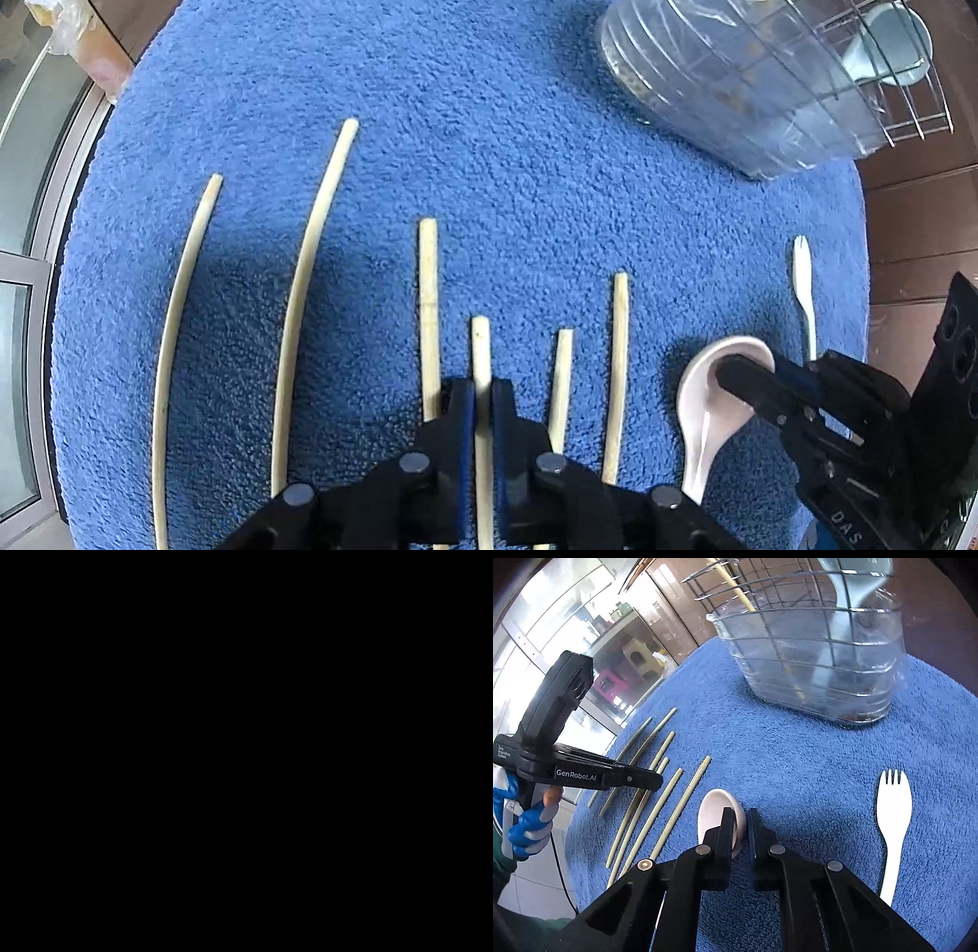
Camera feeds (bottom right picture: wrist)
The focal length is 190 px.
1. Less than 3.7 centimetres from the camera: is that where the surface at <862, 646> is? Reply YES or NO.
NO.
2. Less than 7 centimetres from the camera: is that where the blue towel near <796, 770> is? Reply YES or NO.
NO.
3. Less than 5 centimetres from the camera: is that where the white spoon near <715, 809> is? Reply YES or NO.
NO.
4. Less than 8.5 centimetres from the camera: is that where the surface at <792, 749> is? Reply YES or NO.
NO.
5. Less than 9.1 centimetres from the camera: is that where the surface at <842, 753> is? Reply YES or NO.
NO.
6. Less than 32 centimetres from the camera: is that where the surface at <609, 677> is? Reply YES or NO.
NO.
